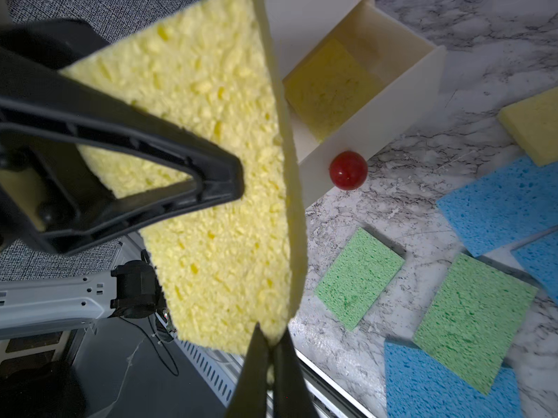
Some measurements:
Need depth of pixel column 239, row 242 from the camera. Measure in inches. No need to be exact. 3 inches
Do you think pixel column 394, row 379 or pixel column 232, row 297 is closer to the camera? Pixel column 232, row 297
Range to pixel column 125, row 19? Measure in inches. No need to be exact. 22 inches
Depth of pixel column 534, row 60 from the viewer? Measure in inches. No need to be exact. 12 inches
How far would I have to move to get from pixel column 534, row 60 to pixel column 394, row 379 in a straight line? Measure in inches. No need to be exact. 16 inches
